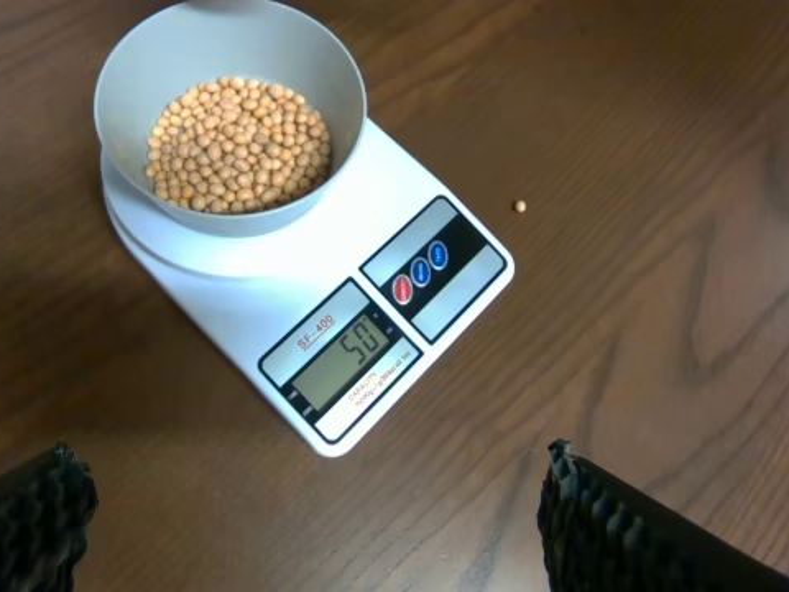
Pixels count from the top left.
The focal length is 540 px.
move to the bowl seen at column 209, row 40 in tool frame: left: 5.8 cm; up: 7.0 cm; forward: 23.1 cm
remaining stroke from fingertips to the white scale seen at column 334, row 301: 17.6 cm
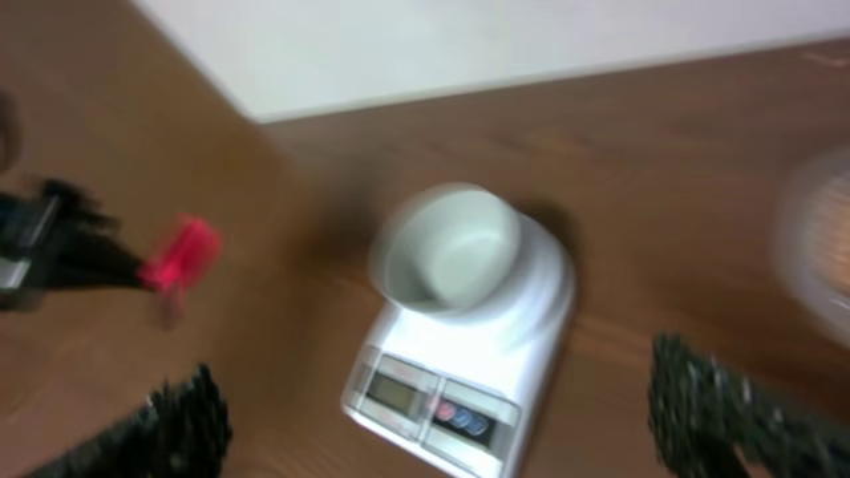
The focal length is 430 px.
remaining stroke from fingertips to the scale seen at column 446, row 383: 18.8 cm
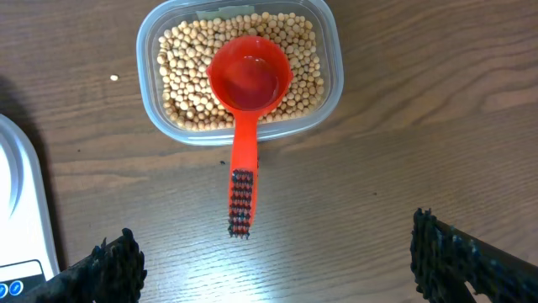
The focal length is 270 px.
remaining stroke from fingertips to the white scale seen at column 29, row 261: 11.6 cm
